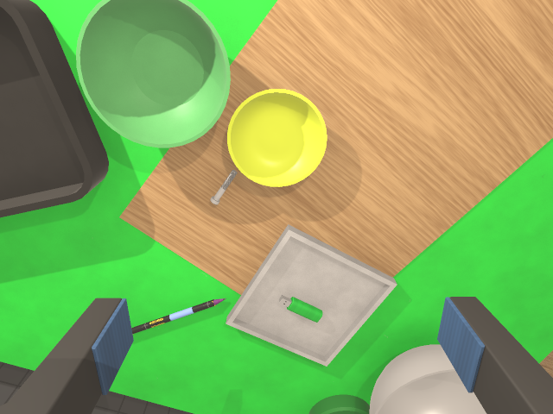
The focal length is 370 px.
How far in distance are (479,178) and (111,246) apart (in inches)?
15.25

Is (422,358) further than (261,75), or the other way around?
(422,358)

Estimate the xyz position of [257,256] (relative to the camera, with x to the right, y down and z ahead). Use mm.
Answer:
(-20, 54, 406)

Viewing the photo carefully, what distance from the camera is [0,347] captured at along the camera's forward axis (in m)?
0.457

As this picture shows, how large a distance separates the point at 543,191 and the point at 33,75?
49.8cm

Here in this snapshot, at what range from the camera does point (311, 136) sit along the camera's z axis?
1.122 ft

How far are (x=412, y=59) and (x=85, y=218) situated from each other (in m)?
0.352

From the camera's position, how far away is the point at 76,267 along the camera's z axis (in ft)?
1.347

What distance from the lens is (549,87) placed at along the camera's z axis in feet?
1.103

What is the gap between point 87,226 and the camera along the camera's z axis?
0.389 metres

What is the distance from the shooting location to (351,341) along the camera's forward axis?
0.462 m

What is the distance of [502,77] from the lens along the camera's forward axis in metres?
0.332

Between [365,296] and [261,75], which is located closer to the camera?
[261,75]

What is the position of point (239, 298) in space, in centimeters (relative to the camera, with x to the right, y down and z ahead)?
(-4.2, 10.5, 42.6)

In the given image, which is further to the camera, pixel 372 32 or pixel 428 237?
pixel 428 237

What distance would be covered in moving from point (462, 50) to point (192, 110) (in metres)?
0.241

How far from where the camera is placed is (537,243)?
407mm
